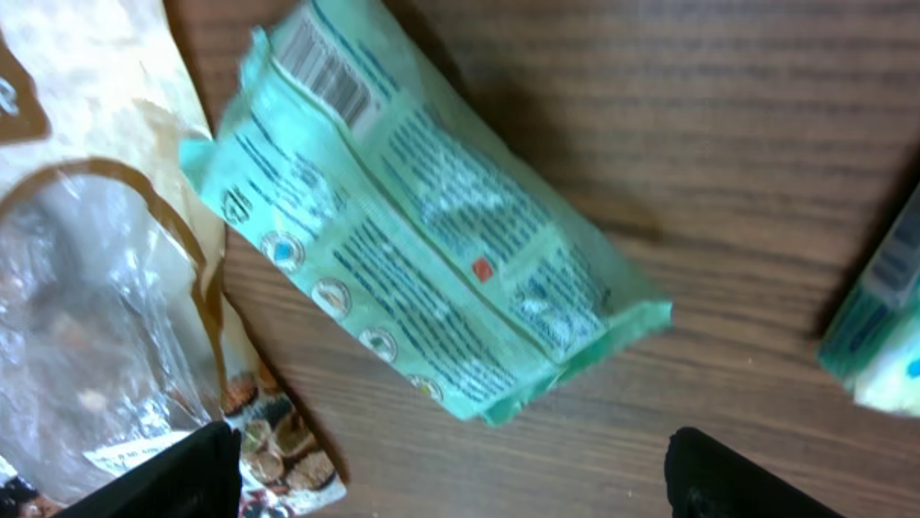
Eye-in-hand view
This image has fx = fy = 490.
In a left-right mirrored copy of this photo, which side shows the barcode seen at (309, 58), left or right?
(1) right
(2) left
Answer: (1)
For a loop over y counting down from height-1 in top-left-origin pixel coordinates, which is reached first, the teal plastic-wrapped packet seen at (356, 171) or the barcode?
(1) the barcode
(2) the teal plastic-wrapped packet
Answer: (2)
